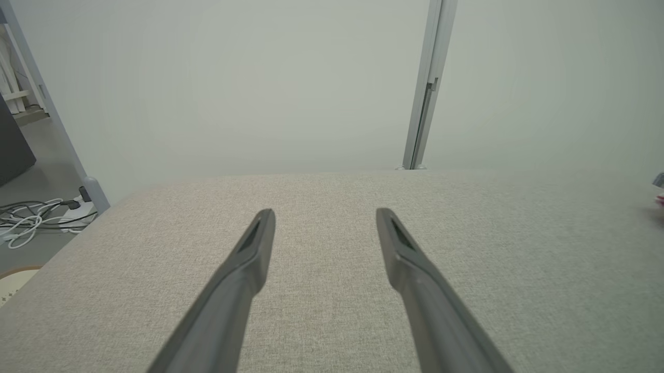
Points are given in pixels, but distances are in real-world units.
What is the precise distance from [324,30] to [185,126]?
454mm

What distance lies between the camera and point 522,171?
51.5cm

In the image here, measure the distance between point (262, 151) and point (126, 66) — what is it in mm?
390

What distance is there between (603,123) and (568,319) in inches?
37.07

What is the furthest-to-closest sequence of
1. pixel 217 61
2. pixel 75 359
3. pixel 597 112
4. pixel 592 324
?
pixel 597 112 > pixel 217 61 > pixel 592 324 > pixel 75 359

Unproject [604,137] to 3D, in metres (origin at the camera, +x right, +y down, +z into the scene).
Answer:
(0.915, -0.204, 0.810)

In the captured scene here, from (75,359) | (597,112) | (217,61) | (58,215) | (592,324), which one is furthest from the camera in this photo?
(58,215)

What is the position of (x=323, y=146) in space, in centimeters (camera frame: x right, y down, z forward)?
(-2.8, -15.6, 76.6)

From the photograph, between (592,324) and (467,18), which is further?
(467,18)

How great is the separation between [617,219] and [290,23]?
2.440ft

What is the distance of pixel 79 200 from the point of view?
3.474 ft

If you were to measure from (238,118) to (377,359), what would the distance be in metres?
0.684

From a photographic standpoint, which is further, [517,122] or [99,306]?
[517,122]

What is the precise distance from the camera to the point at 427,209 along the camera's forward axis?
1.191ft

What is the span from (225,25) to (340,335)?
27.66 inches

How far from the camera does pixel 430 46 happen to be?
0.657m

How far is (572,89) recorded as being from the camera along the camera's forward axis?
2.386 feet

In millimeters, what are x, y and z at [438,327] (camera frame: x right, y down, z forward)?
(25, 31, 60)

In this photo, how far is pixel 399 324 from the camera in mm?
218

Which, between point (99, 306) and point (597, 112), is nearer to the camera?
point (99, 306)

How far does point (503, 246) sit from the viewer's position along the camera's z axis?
11.74 inches

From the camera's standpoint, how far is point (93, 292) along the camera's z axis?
24.8 centimetres

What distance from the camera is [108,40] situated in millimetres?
575
